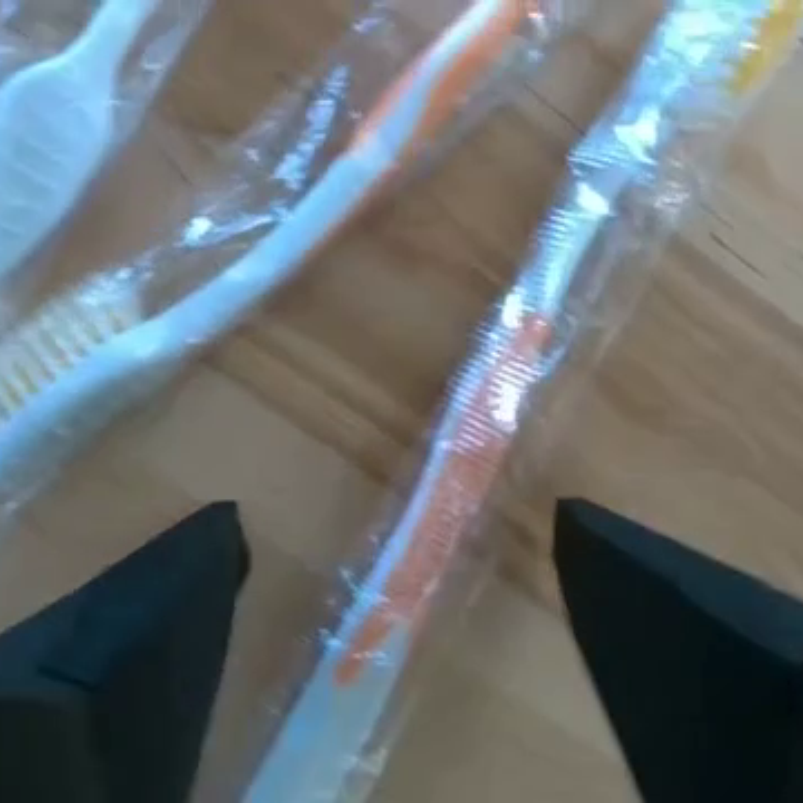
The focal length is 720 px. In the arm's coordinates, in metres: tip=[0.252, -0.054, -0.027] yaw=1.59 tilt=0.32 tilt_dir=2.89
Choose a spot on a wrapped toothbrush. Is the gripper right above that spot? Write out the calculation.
Wrapped toothbrush: pixel (469, 458)
Spot straight below the gripper: (407, 522)
Gap right in the image ≈ 0.006 m
Gap up in the image ≈ 0.011 m
Image right, in the arm's axes = (cos(yaw), sin(yaw)) = (cos(1.59), sin(1.59)) = (-0.019, 1.000)
Image up, in the arm's axes = (-sin(yaw), cos(yaw)) = (-1.000, -0.019)
Move = gap right * image right + gap up * image up = 0.006 * (-0.019, 1.000) + 0.011 * (-1.000, -0.019) = (-0.011, 0.006) m
Goal = tip + move = (0.252, -0.054) + (-0.011, 0.006) = (0.241, -0.048) m
Length of the move = sqrt((-0.011)^2 + 0.006^2) = 0.013 m
Lined up (within 0.02 m)? 0.013 < 0.02, so yes
